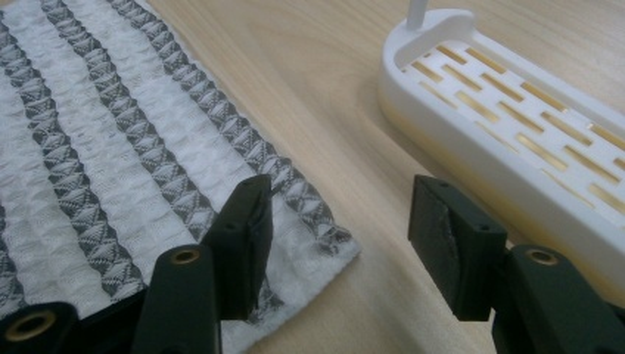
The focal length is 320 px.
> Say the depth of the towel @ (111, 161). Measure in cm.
14.3 cm
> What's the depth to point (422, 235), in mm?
91 mm
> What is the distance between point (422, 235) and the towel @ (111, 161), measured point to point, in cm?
13.4 cm
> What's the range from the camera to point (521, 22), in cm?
18.1 cm
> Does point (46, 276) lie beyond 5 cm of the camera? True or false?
true
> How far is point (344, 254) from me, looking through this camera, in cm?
11.4 cm
